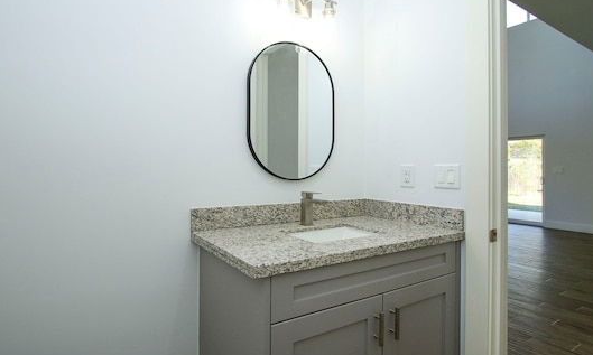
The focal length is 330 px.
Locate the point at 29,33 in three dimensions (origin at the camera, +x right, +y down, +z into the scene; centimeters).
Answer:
(-94, -51, 110)

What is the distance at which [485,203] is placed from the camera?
1398 mm

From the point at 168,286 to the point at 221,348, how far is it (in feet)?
1.16

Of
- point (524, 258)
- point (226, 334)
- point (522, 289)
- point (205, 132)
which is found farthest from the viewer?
point (524, 258)

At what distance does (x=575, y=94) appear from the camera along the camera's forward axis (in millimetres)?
6118

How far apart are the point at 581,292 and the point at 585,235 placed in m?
3.58

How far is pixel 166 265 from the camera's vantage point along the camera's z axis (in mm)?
1389

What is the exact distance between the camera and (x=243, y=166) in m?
1.57

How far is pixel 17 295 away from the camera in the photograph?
1.11 metres

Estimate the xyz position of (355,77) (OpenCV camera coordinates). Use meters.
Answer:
(0.36, -0.61, 1.96)

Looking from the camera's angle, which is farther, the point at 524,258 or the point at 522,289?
the point at 524,258

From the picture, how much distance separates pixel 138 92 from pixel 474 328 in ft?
5.68

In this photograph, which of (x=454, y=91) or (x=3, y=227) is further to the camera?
(x=454, y=91)

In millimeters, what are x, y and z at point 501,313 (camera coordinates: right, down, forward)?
(856, 565, 1417)

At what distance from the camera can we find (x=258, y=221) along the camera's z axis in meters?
1.60

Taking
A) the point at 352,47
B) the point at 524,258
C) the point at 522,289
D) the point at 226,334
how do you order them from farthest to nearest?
the point at 524,258
the point at 522,289
the point at 352,47
the point at 226,334

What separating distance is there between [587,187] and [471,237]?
21.2 ft

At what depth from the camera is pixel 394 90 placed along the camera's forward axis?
1812mm

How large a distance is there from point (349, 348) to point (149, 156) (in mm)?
1057

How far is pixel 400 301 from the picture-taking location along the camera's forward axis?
1.30 metres

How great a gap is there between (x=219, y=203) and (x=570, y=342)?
250 centimetres

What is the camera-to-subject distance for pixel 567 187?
632 cm

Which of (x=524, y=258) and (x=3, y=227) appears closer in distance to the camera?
(x=3, y=227)
